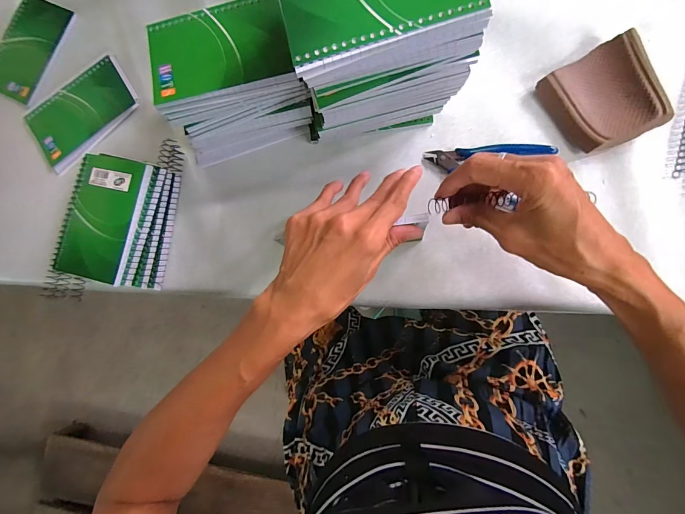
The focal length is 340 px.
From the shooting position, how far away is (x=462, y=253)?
0.337 meters

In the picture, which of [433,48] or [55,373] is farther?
[55,373]

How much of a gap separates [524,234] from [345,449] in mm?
301

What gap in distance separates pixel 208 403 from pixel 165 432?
43 mm

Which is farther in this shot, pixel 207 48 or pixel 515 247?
pixel 207 48

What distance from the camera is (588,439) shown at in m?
1.132

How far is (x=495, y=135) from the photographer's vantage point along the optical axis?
1.140 feet

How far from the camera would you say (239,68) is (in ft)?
0.966

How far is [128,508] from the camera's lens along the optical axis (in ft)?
0.859

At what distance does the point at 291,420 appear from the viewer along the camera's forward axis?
0.502 metres

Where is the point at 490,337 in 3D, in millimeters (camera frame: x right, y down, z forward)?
(200, 110, 464)

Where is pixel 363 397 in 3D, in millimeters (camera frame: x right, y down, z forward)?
(28, 189, 461)

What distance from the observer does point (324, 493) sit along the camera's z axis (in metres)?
0.359

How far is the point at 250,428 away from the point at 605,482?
1.191 metres

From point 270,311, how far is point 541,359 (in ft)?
1.322

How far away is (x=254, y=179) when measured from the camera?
375 mm

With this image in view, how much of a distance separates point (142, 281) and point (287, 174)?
0.194 meters

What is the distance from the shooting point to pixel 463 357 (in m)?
0.473

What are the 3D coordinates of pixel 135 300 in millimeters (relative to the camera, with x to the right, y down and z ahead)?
(-824, 173, 1363)

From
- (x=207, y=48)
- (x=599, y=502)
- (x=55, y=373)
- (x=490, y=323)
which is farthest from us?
(x=55, y=373)

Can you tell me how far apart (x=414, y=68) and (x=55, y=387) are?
1.712 m

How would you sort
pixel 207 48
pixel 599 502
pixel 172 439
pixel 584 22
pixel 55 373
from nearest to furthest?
pixel 172 439 < pixel 207 48 < pixel 584 22 < pixel 599 502 < pixel 55 373

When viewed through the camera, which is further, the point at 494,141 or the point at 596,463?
the point at 596,463
